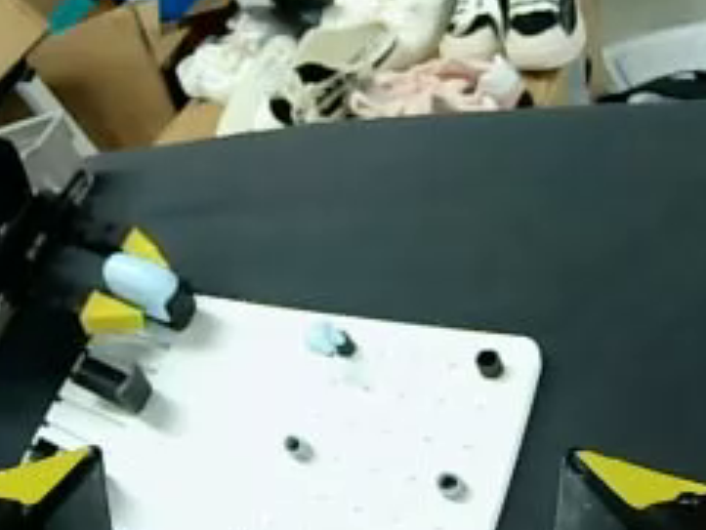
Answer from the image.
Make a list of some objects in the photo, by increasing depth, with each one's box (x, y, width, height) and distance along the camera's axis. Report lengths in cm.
cardboard box: [155, 100, 68, 46], 109.5 cm
cardboard box: [29, 6, 147, 143], 159.9 cm

